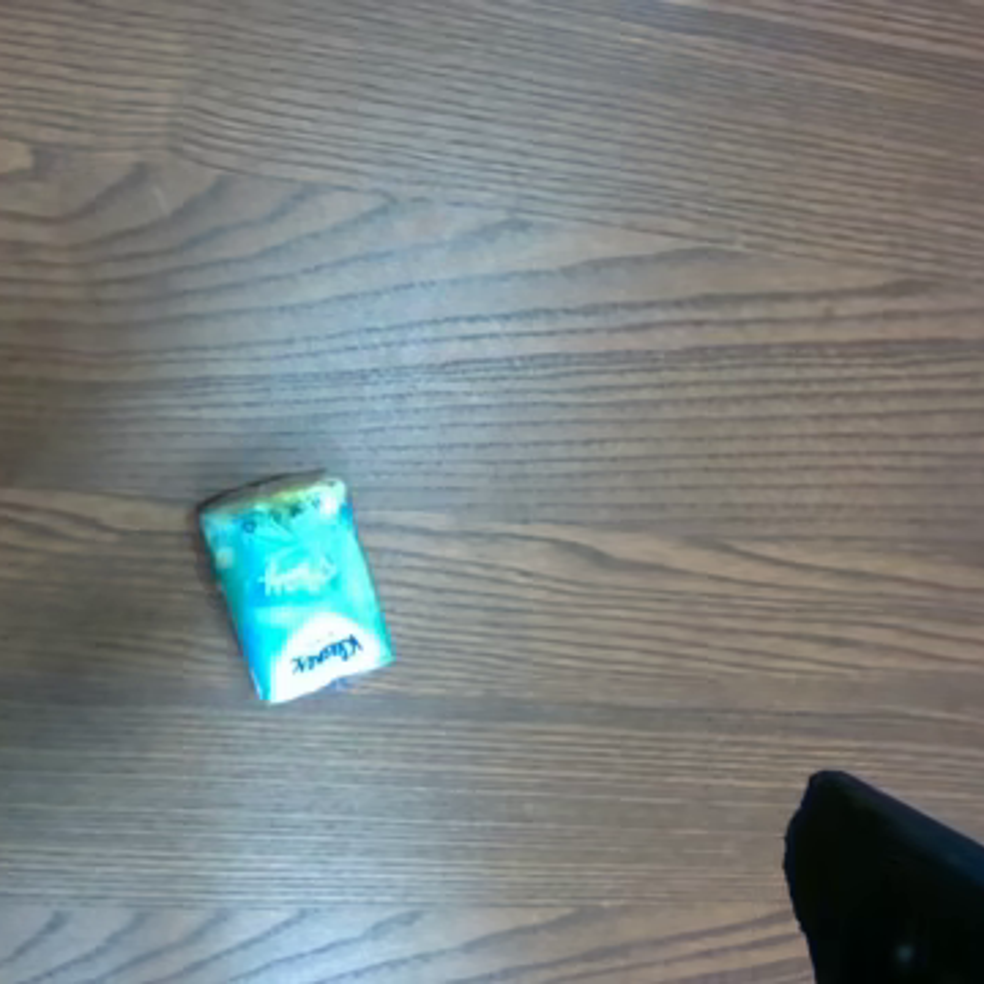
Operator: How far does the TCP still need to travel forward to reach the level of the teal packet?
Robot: 20.2 centimetres
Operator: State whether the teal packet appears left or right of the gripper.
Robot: left
